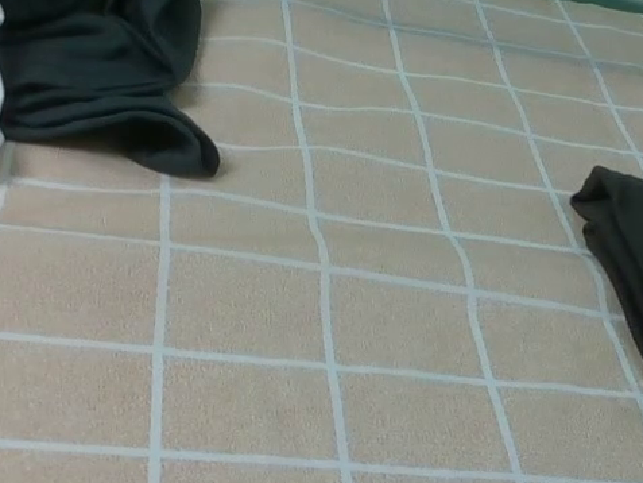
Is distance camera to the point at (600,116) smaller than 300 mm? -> No
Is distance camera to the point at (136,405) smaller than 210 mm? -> No
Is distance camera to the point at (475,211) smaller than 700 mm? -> Yes
